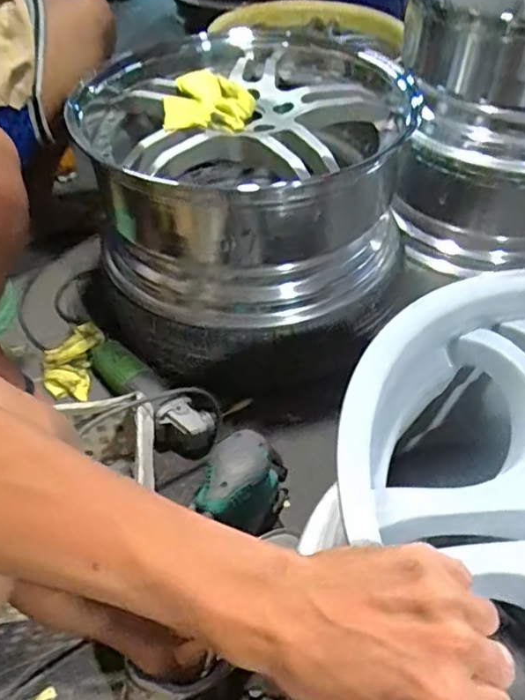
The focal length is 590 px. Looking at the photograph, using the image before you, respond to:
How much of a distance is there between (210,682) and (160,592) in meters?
0.41

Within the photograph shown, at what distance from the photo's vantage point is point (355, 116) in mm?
946

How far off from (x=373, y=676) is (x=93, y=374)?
816 millimetres

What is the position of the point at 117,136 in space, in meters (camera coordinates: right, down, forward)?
(-0.240, -0.354, 0.990)

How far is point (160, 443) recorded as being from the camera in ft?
2.80

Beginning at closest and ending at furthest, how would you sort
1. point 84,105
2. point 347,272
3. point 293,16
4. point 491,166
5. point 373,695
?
point 373,695, point 347,272, point 84,105, point 491,166, point 293,16

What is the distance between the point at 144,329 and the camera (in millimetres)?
918

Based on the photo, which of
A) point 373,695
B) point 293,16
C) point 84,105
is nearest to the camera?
point 373,695

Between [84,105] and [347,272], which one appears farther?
[84,105]

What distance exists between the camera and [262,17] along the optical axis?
67.16 inches

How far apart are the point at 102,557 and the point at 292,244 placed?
1.993 ft

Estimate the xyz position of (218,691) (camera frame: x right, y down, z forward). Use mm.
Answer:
(-48, 377, 642)

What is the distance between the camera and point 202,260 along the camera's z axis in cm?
84.6

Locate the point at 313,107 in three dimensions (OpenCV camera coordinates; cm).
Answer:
(7.6, -36.0, 89.3)

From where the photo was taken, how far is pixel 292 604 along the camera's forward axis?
0.879 feet

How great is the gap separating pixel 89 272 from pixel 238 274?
0.51 m

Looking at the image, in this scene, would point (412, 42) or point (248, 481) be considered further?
point (412, 42)

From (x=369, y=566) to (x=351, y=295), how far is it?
638 millimetres

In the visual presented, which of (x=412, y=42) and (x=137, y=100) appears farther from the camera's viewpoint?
(x=412, y=42)

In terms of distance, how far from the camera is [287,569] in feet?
0.91

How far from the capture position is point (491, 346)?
1.563ft

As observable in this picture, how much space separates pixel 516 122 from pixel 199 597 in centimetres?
105.6

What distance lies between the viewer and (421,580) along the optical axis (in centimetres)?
26.8
